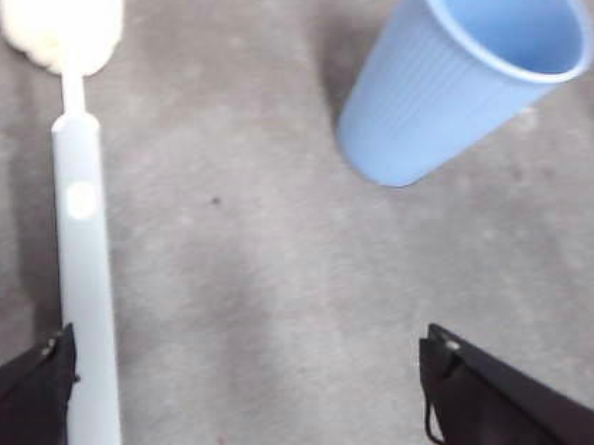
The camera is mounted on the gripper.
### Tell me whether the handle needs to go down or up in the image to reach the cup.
Up.

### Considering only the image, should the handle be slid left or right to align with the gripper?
Right.

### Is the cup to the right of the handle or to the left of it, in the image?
Right.

